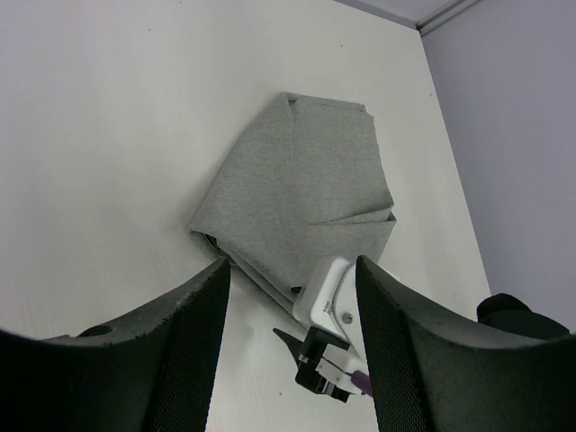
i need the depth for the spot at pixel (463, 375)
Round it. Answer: Around 5 centimetres.
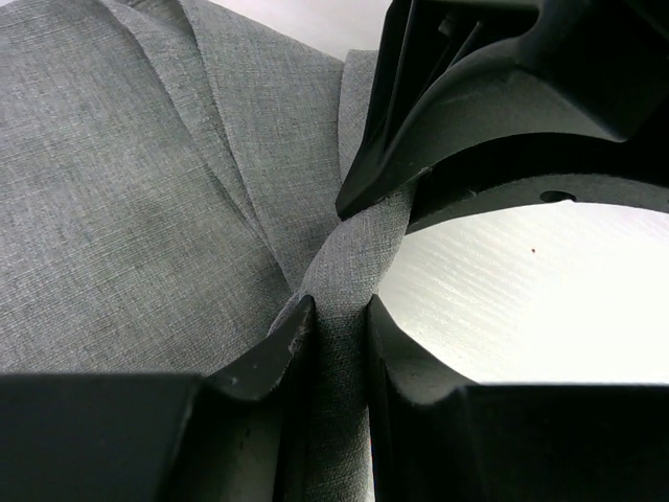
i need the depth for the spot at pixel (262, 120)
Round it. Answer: Around 18 centimetres.
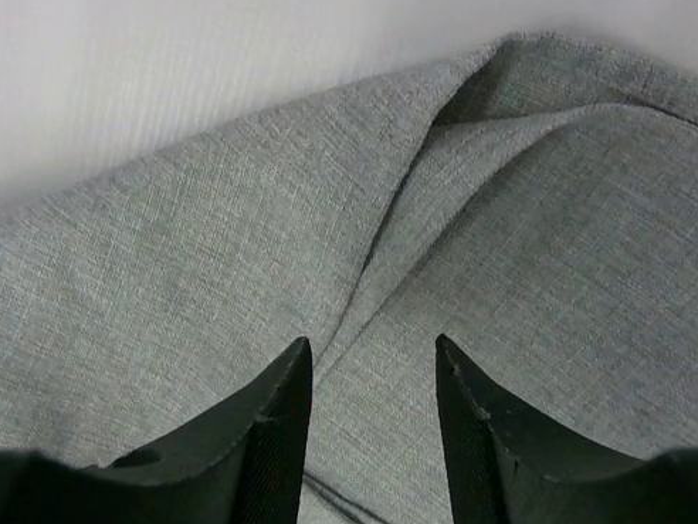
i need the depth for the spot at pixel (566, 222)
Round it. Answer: Around 15 centimetres.
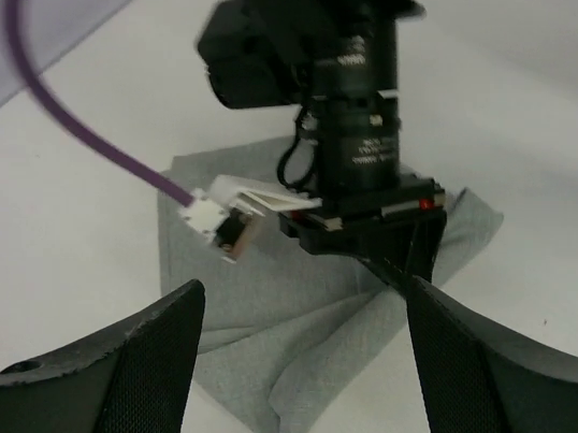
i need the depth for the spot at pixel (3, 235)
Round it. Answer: Around 44 centimetres.
